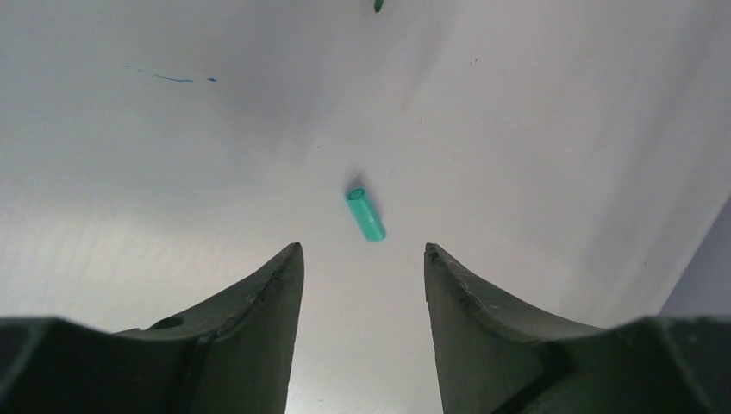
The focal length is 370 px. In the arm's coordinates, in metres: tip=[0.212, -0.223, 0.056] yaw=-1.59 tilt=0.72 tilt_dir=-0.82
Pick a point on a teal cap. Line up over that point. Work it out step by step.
Teal cap: at (364, 211)
Going straight down, the gripper lands at: (312, 211)
Offset right in the image ≈ 0.027 m
Offset up in the image ≈ -0.004 m
Image right, in the arm's axes = (cos(yaw), sin(yaw)) = (cos(-1.59), sin(-1.59)) = (-0.019, -1.000)
Image up, in the arm's axes = (-sin(yaw), cos(yaw)) = (1.000, -0.019)
Move = offset right · image right + offset up · image up = 0.027 · (-0.019, -1.000) + (-0.004) · (1.000, -0.019) = (-0.005, -0.027) m
Target = tip + move = (0.212, -0.223) + (-0.005, -0.027) = (0.207, -0.250) m
Distance to move = √((-0.005)² + (-0.027)²) = 0.027 m
Lined up already (within 0.02 m)? 0.027 ≥ 0.02, so no
